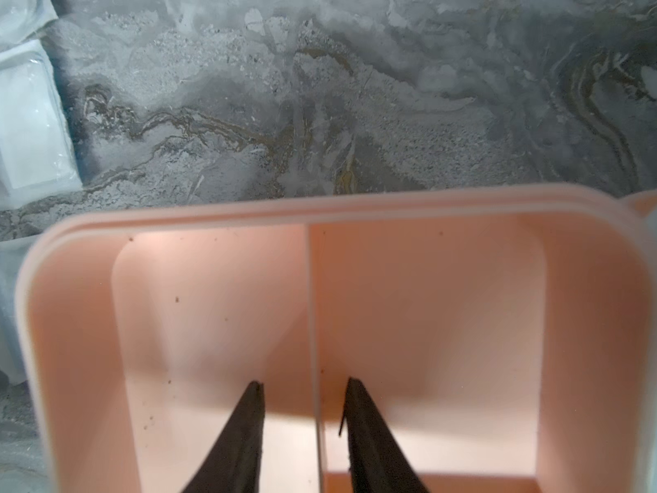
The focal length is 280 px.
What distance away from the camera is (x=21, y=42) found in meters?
0.170

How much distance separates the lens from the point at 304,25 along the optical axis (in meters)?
0.175

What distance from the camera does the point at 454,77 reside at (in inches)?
7.12

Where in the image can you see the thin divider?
(313, 323)

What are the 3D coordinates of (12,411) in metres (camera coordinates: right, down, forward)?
(-0.264, 0.129, 0.211)

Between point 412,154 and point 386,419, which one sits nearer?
point 386,419

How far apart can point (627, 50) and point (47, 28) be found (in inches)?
14.72

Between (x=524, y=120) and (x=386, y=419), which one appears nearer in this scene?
(x=386, y=419)

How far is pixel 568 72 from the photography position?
0.182 meters

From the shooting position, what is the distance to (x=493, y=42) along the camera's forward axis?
178mm

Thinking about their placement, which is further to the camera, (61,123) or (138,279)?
(61,123)

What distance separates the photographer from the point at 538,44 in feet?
0.587

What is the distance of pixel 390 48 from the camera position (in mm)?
178

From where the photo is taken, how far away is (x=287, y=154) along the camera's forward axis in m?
0.186

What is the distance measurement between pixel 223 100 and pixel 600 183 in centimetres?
25.2

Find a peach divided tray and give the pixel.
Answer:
(437, 299)

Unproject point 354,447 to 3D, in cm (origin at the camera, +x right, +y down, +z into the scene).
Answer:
(1.0, 7.7, 11.6)

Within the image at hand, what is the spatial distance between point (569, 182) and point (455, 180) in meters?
0.072

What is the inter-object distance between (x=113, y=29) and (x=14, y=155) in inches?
4.39
